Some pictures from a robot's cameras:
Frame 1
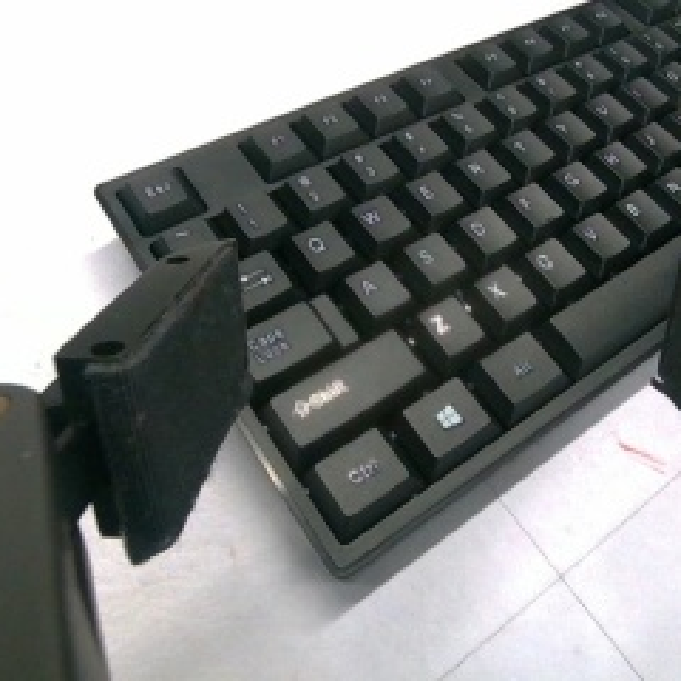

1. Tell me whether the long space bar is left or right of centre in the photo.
Right
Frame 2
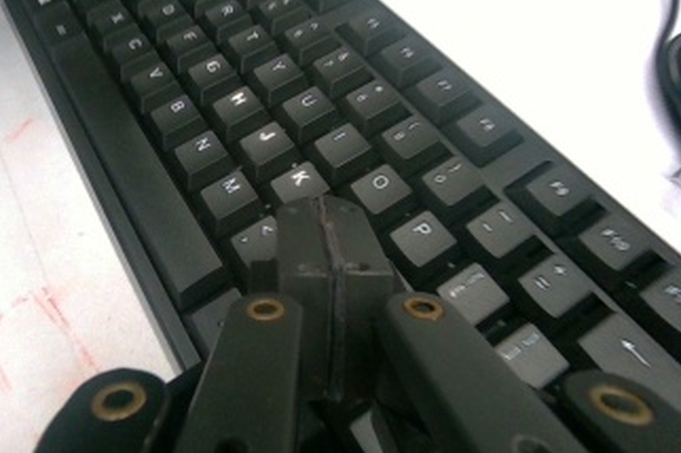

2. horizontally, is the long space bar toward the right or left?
Left
